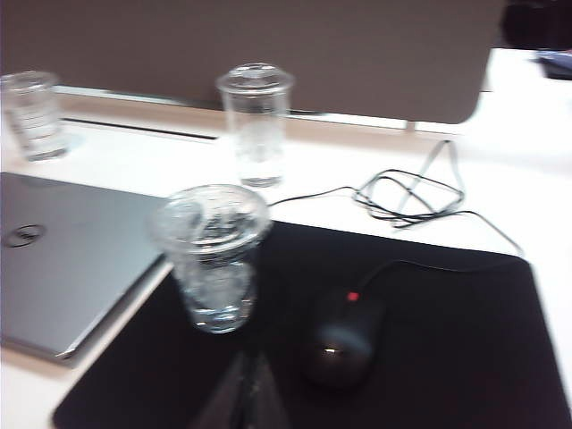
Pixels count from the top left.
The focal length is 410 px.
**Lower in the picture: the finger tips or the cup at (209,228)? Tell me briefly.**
The finger tips are lower in the picture.

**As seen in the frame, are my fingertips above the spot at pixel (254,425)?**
Yes.

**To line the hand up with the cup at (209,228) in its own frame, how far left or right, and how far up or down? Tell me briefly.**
Go 2.2 in left and 3.4 in down.

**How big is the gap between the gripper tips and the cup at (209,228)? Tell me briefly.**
My estimate: 8.5 in.

